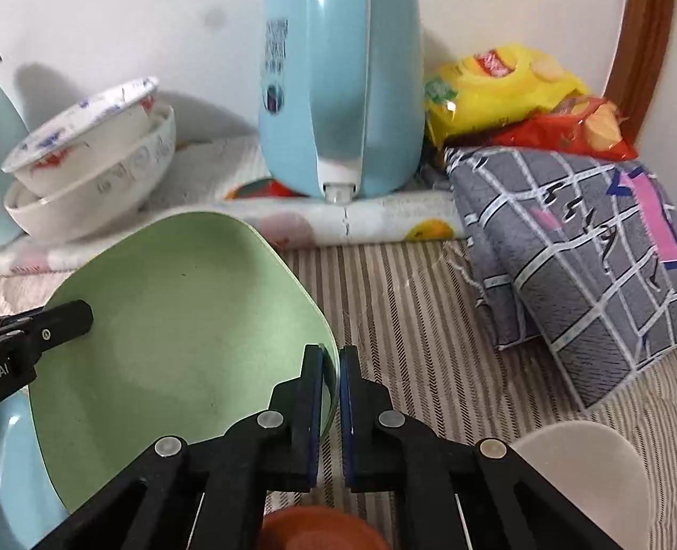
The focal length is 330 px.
- Depth reading at the checked cloth at 585,250?
A. 5.0 centimeters
B. 9.6 centimeters
C. 18.3 centimeters
- C.
- Compute the norm of the vector from the checked cloth at 585,250 to point 388,327.
A. 25.4 centimeters
B. 15.3 centimeters
C. 9.2 centimeters
- B.
- the camera and point 119,50 more than 51 centimeters apart?
A. No
B. Yes
- A.
- Along the viewing direction, how far away is point 388,327?
A. 14.2 centimeters
B. 20.4 centimeters
C. 29.1 centimeters
D. 9.9 centimeters
- B.
- Estimate the depth separation of point 200,139 relative to point 79,316.
A. 10.8 centimeters
B. 22.1 centimeters
C. 5.3 centimeters
- B.
- How much more distant than the blue kettle at 340,85 is point 527,253?
A. 8.6 centimeters
B. 4.5 centimeters
C. 2.3 centimeters
D. 16.4 centimeters
- C.
